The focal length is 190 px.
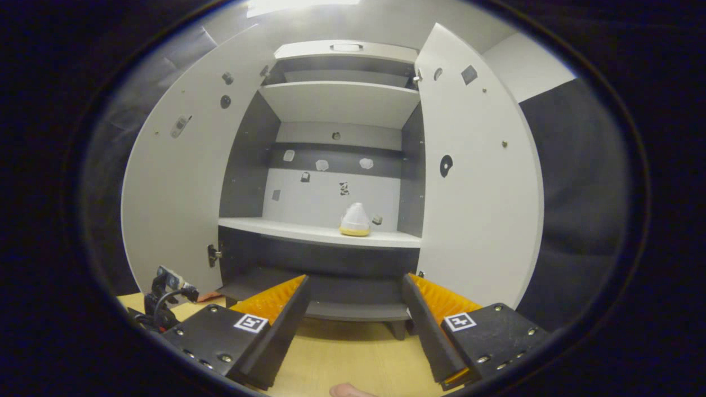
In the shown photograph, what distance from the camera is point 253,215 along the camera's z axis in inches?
22.02

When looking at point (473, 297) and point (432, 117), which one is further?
point (432, 117)

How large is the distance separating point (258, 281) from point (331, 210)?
0.365m

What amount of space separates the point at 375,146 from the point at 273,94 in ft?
1.413

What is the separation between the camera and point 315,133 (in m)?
0.656

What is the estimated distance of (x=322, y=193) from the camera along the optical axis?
634 millimetres

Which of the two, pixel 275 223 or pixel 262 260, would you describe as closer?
pixel 275 223

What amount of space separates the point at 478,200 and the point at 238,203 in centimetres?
55.8

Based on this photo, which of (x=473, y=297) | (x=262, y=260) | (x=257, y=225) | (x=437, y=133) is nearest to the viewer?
(x=473, y=297)

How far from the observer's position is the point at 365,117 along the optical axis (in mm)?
605

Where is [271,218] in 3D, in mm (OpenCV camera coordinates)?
(-306, 84, 624)

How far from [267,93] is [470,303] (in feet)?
2.252

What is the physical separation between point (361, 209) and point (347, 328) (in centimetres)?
38.8

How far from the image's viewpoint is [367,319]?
0.299m

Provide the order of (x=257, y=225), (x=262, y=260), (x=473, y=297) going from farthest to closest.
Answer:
(x=262, y=260) → (x=257, y=225) → (x=473, y=297)

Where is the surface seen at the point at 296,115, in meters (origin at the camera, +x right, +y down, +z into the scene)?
(-0.218, -0.365, 0.608)

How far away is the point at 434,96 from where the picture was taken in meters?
0.302

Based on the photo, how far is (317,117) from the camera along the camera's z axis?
2.047ft

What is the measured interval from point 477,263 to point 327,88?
1.904ft

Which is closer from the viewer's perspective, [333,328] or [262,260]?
[333,328]

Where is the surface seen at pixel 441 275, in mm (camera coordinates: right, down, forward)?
(142, 139, 239)

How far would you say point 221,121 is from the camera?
286 millimetres

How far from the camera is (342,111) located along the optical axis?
571 mm
